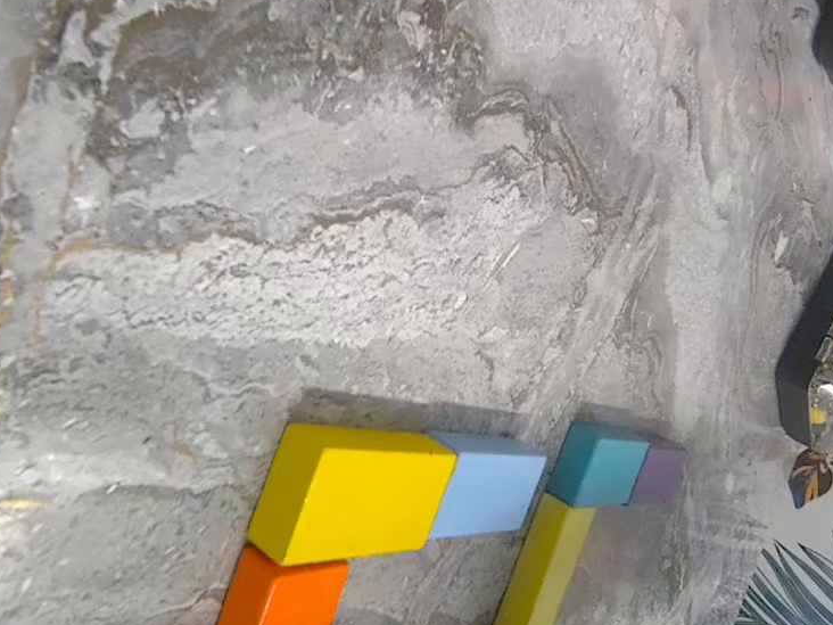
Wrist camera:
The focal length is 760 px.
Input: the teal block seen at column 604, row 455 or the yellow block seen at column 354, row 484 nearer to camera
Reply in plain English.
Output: Closer: the yellow block
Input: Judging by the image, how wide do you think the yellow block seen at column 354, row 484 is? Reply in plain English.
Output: roughly 3 cm
